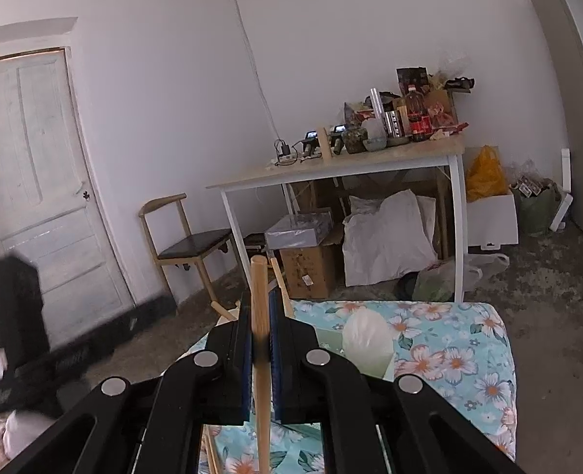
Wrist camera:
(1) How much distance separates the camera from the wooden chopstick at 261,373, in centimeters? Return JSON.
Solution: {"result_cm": 9.9}
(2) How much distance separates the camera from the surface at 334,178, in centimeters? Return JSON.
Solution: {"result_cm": 233.4}
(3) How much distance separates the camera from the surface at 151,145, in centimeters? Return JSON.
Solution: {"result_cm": 170.9}
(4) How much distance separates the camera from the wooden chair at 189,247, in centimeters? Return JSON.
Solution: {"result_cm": 159.2}
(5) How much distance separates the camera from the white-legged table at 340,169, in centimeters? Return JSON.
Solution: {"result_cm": 109.5}
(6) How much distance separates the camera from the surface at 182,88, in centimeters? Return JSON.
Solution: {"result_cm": 188.2}
